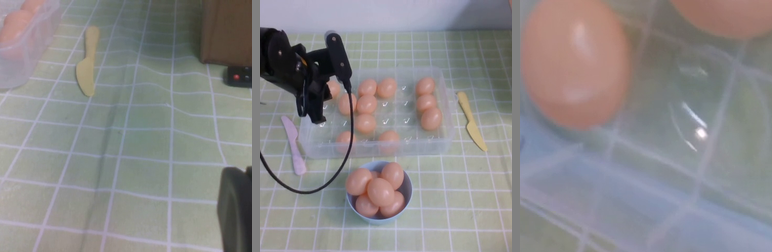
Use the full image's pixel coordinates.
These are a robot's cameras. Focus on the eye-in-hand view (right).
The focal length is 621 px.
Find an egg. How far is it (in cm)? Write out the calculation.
Pixel: (574, 56)
Opposite edges: (520, 59), (630, 59)
Span in the image = 630 − 520 = 110 px
True span ≈ 4.1 cm
Distance from the camera = focal length × true span ÷ span in the image = 621 × 4.1 ÷ 110 = 23.1 cm
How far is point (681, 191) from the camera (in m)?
0.250
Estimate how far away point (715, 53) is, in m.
0.242
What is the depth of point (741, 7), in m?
0.201
